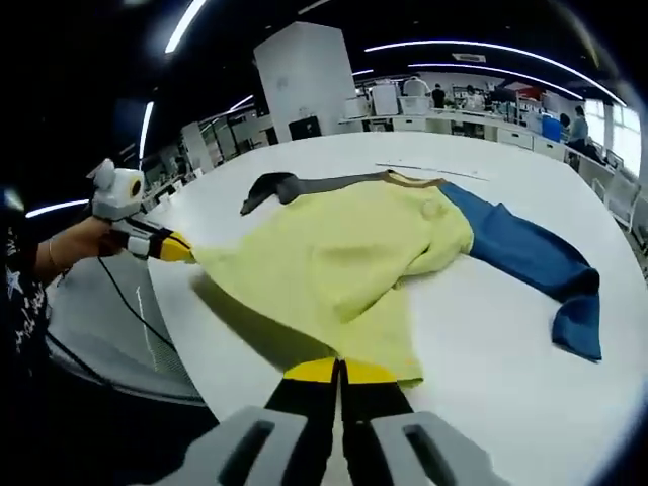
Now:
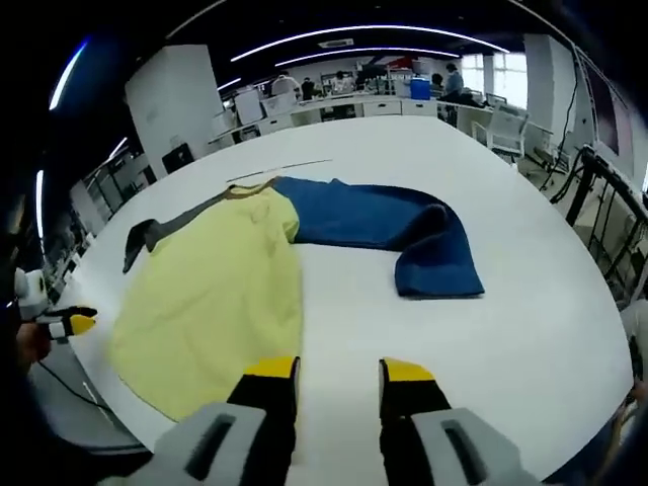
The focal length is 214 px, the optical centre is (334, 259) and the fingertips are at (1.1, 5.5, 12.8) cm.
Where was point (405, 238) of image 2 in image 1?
[565, 289]
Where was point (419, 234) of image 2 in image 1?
[575, 290]
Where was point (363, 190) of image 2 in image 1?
[526, 226]
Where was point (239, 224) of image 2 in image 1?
[405, 211]
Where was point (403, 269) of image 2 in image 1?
[560, 319]
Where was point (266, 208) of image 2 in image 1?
[438, 206]
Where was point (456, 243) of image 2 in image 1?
[594, 307]
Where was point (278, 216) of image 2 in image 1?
[452, 220]
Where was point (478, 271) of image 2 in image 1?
[600, 338]
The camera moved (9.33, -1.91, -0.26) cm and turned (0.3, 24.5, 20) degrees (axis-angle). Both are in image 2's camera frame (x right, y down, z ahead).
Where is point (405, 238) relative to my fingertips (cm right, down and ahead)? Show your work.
Same point in image 1: (565, 289)
Lens distortion: too large to triangulate
Depth by eye: about 21.4 cm
Right of the camera: about 7.4 cm
Down from the camera: about -2.3 cm
From the fingertips = (right, down, depth) - fingertips = (7.4, -2.3, 21.4) - (1.1, 5.5, 12.8) = (6.3, -7.8, 8.6) cm
Would closing now pinch that exact spot? no
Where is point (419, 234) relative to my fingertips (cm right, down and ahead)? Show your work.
Same point in image 1: (575, 290)
Lens distortion: too large to triangulate
Depth by eye: about 20.4 cm
Right of the camera: about 8.6 cm
Down from the camera: about -2.6 cm
From the fingertips = (right, down, depth) - fingertips = (8.6, -2.6, 20.4) - (1.1, 5.5, 12.8) = (7.5, -8.1, 7.6) cm
Would closing now pinch that exact spot? no
